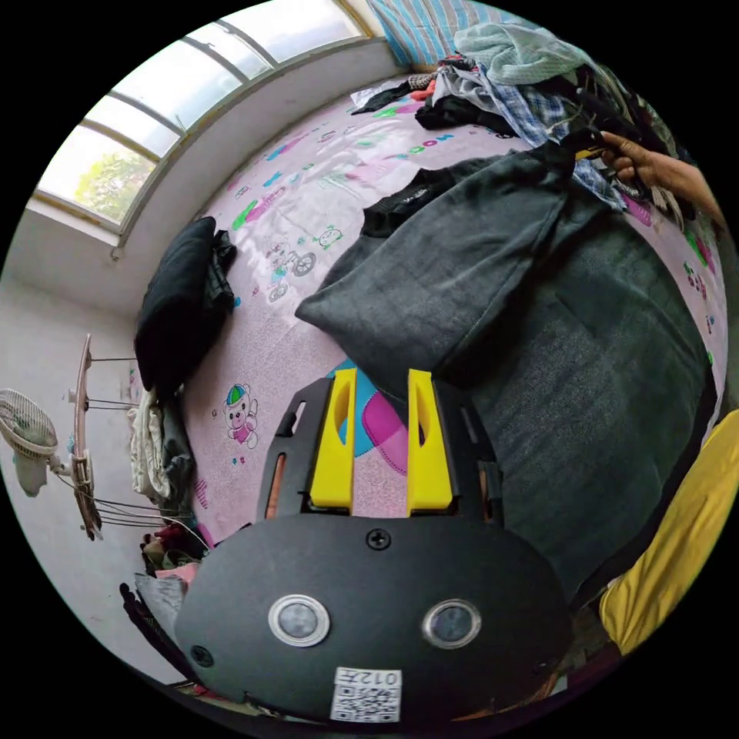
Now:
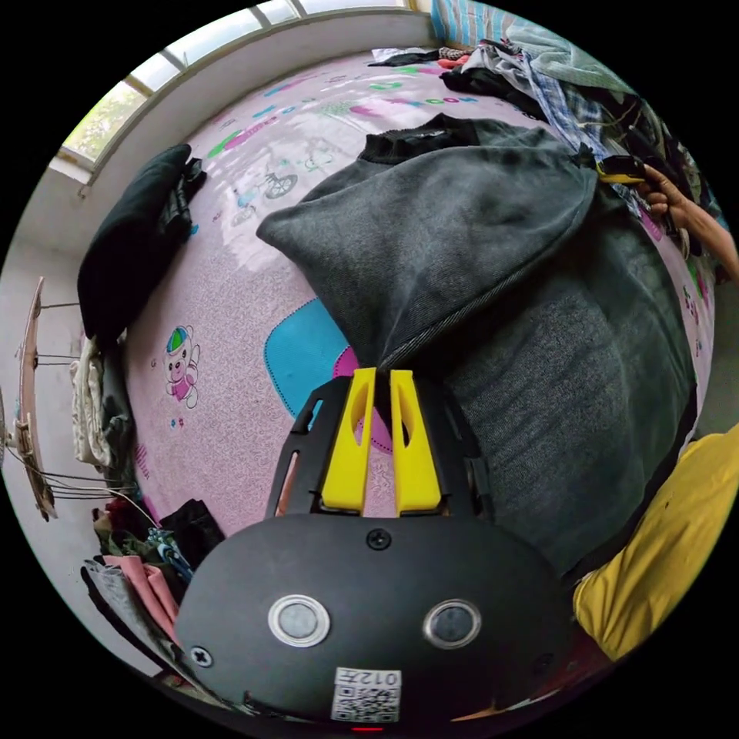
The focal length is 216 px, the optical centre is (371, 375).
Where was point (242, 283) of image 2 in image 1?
[286, 351]
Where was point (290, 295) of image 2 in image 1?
[325, 359]
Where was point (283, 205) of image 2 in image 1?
[310, 285]
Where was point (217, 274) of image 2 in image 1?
[265, 342]
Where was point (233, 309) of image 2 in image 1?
[282, 371]
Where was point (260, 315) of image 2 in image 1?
[304, 376]
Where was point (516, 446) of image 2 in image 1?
[512, 463]
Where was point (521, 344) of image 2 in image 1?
[507, 379]
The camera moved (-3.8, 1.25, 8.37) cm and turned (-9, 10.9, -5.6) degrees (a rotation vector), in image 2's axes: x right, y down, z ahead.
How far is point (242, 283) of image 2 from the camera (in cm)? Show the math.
In image 1: (286, 351)
Lens distortion: too large to triangulate
Estimated depth ≈ 29.9 cm
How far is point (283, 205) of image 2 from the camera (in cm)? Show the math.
In image 1: (310, 285)
Lens distortion: too large to triangulate
Estimated depth ≈ 29.8 cm
